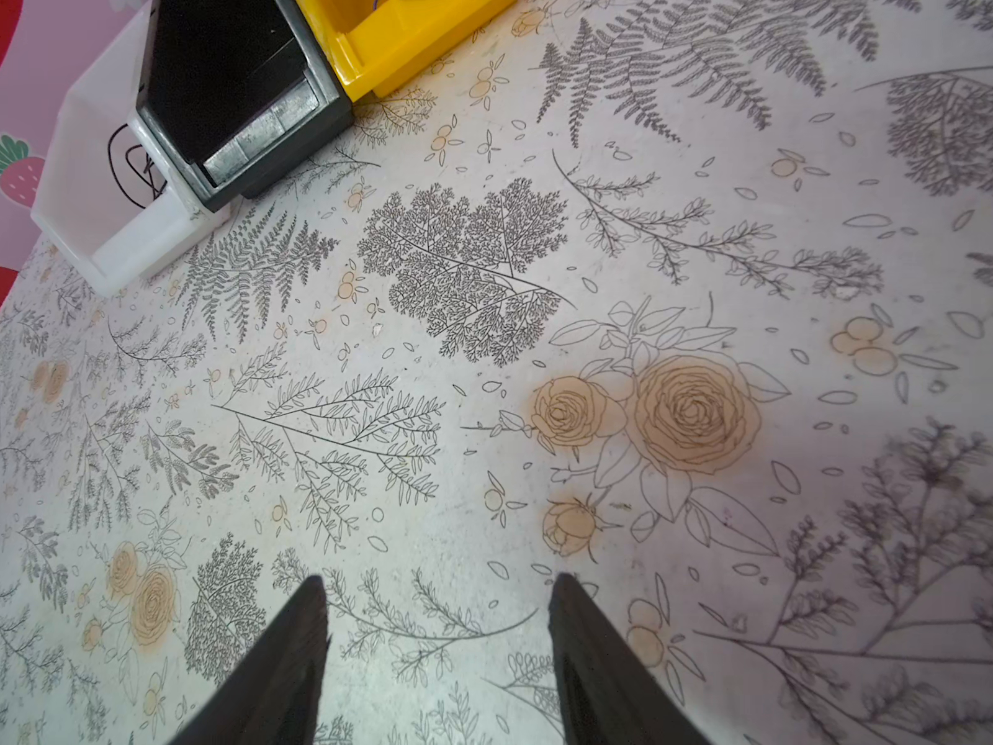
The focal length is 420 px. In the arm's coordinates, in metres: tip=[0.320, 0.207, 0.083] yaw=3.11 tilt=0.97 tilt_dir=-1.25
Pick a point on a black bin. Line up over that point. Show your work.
Black bin: at (269, 123)
Going straight down, the gripper lands at: (520, 584)
Offset right in the picture ≈ -0.125 m
Offset up in the picture ≈ 0.240 m
Picture right, in the arm's axes = (cos(yaw), sin(yaw)) = (cos(3.11), sin(3.11)) = (-1.000, 0.032)
Picture up, in the arm's axes = (-sin(yaw), cos(yaw)) = (-0.032, -1.000)
Move = offset right × picture right + offset up × picture up = -0.125 × (-1.000, 0.032) + 0.240 × (-0.032, -1.000) = (0.117, -0.244) m
Target = tip + move = (0.320, 0.207) + (0.117, -0.244) = (0.437, -0.037) m
Distance to move = √(0.117² + (-0.244)²) = 0.271 m
Already lined up (within 0.02 m)? 0.271 ≥ 0.02, so no
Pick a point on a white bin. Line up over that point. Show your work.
White bin: at (107, 213)
Going straight down, the gripper lands at: (520, 584)
Offset right in the picture ≈ -0.312 m
Offset up in the picture ≈ 0.254 m
Picture right, in the arm's axes = (cos(yaw), sin(yaw)) = (cos(3.11), sin(3.11)) = (-1.000, 0.032)
Picture up, in the arm's axes = (-sin(yaw), cos(yaw)) = (-0.032, -1.000)
Move = offset right × picture right + offset up × picture up = -0.312 × (-1.000, 0.032) + 0.254 × (-0.032, -1.000) = (0.304, -0.264) m
Target = tip + move = (0.320, 0.207) + (0.304, -0.264) = (0.624, -0.057) m
Distance to move = √(0.304² + (-0.264)²) = 0.403 m
Already lined up (within 0.02 m)? 0.403 ≥ 0.02, so no
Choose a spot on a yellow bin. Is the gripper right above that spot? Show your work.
Yellow bin: at (397, 39)
Going straight down, the gripper lands at: (520, 584)
Offset right in the picture ≈ -0.034 m
Offset up in the picture ≈ 0.255 m
Picture right, in the arm's axes = (cos(yaw), sin(yaw)) = (cos(3.11), sin(3.11)) = (-1.000, 0.032)
Picture up, in the arm's axes = (-sin(yaw), cos(yaw)) = (-0.032, -1.000)
Move = offset right × picture right + offset up × picture up = -0.034 × (-1.000, 0.032) + 0.255 × (-0.032, -1.000) = (0.026, -0.256) m
Target = tip + move = (0.320, 0.207) + (0.026, -0.256) = (0.346, -0.049) m
Distance to move = √(0.026² + (-0.256)²) = 0.257 m
Lined up (within 0.02 m)? 0.257 ≥ 0.02, so no
